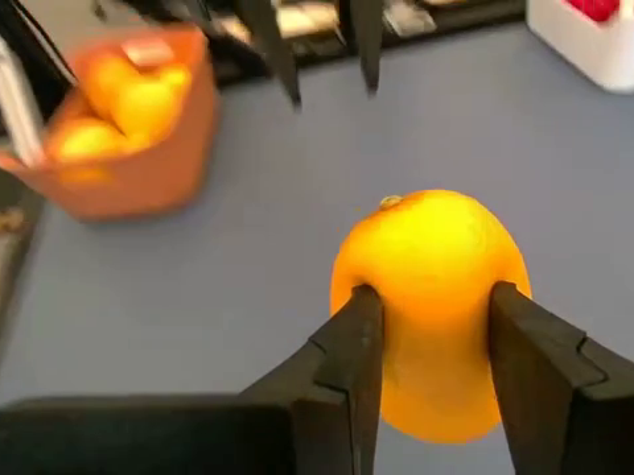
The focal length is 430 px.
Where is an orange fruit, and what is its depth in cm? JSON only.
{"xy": [429, 250], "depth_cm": 10.1}
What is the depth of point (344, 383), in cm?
6.2
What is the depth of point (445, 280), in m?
0.099
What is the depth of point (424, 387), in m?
0.106
